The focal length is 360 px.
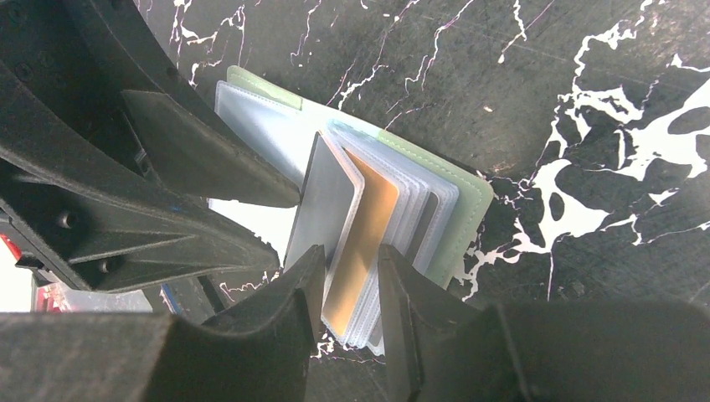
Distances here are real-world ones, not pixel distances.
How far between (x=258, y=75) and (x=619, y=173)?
18.0cm

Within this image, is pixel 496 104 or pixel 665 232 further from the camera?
pixel 496 104

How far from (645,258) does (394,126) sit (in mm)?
103

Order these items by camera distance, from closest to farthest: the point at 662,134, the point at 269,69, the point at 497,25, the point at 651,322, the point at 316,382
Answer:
the point at 651,322 < the point at 662,134 < the point at 497,25 < the point at 269,69 < the point at 316,382

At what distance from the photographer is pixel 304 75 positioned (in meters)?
0.188

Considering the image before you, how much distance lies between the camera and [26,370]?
32 mm

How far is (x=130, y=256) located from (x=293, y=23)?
0.445 ft

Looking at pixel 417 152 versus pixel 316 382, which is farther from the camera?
pixel 316 382

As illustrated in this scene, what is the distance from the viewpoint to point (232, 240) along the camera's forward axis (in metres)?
0.146

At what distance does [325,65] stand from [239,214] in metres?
0.103

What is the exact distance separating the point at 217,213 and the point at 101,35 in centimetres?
7.9

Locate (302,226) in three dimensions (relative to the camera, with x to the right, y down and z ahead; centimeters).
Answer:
(-2.8, 1.1, 18.9)

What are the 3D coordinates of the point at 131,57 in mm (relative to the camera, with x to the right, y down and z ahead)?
(-88, -58, 141)

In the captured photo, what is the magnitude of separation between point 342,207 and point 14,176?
11.0 cm

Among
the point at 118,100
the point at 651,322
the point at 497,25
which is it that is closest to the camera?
the point at 651,322

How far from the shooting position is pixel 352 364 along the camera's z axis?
214 millimetres

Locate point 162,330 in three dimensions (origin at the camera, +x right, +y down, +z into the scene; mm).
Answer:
(-19, 12, 36)

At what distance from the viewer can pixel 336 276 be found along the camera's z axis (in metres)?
0.174

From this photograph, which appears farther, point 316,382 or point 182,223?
point 316,382

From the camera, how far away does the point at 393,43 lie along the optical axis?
0.153 meters

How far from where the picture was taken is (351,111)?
0.174 meters

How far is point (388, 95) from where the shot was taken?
0.160 meters

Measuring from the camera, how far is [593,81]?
114 mm
